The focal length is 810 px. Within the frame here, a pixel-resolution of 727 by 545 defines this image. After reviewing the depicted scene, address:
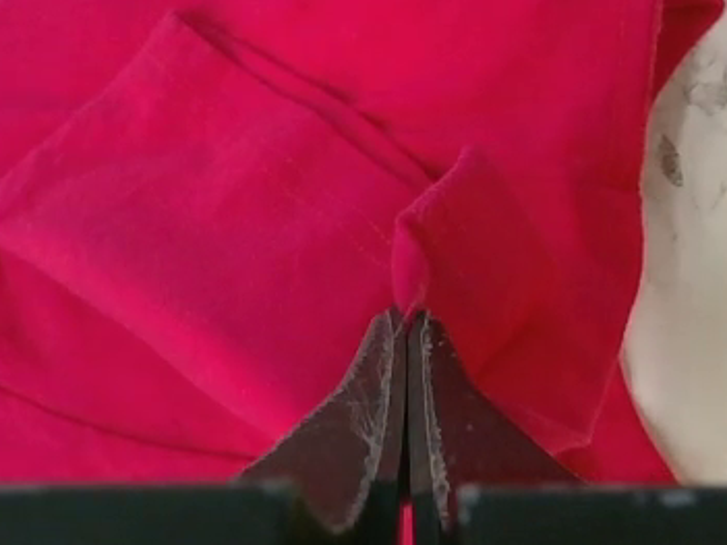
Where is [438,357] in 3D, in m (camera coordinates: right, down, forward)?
(0.011, 0.013, 0.123)

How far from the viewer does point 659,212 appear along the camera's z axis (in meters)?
0.209

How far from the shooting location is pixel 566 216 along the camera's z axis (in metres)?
0.200

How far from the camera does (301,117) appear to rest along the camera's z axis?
23.7 cm

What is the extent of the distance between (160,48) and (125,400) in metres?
0.110

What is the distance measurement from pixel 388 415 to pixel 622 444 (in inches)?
4.76

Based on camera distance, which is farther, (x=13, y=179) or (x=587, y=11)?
(x=13, y=179)

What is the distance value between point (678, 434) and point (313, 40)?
0.149m

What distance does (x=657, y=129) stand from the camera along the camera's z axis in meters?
0.211

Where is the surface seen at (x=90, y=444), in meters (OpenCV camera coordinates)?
(-0.086, 0.054, 0.266)

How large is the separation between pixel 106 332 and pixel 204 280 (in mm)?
53

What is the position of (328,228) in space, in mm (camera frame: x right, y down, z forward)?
(-10, -13, 230)

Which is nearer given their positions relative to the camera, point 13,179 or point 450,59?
point 450,59

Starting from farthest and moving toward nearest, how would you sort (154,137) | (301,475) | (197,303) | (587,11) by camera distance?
1. (154,137)
2. (197,303)
3. (587,11)
4. (301,475)

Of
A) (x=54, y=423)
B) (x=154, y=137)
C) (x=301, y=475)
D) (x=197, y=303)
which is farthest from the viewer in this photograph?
(x=54, y=423)

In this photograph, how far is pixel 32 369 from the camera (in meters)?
0.273

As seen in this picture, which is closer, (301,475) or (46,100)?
(301,475)

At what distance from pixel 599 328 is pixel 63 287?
17.2 centimetres

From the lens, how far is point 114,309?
23.8cm

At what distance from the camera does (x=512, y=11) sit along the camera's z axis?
21.0 cm

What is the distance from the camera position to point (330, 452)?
89 mm

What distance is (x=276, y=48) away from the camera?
243 millimetres

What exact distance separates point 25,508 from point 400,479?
0.173ft
